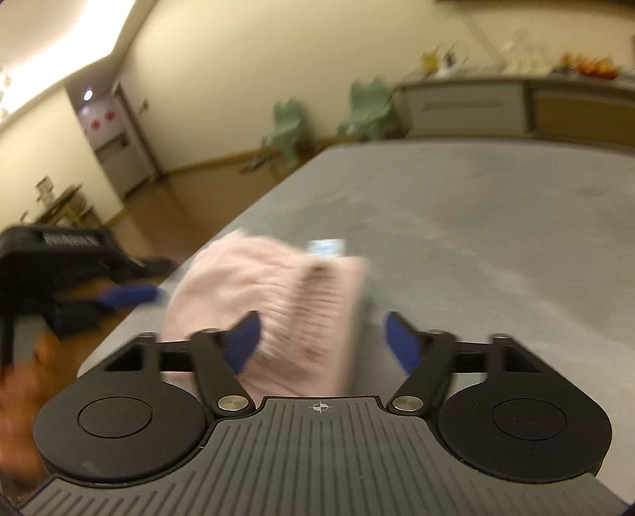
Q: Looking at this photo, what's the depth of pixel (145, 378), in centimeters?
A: 6.1 cm
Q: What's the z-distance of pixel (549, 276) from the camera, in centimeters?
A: 17.9 cm
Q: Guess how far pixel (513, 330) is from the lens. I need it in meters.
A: 0.162 m
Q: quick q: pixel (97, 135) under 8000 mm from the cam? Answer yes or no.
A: Yes
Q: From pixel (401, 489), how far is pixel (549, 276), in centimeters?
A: 21.3 cm
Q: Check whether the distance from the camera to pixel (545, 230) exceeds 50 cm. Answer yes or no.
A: No
